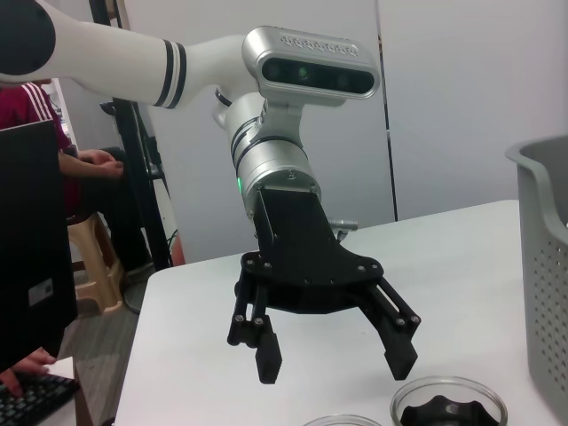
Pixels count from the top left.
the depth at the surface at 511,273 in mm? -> 635 mm
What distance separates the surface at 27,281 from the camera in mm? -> 949 mm
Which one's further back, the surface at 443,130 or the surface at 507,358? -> The surface at 443,130
